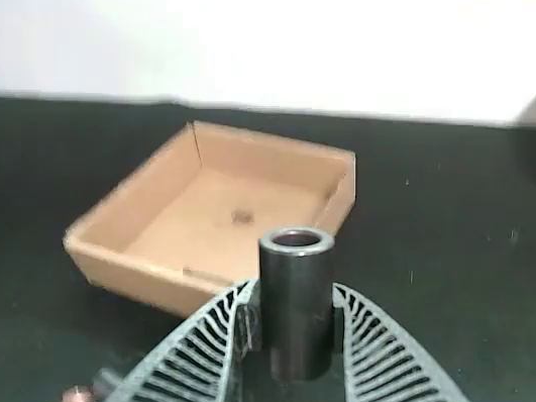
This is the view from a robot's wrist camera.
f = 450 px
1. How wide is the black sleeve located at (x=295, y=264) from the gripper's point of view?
1.9 centimeters
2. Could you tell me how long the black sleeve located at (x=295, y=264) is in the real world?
4.1 centimeters
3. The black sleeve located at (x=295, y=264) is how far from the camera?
11.2 centimeters
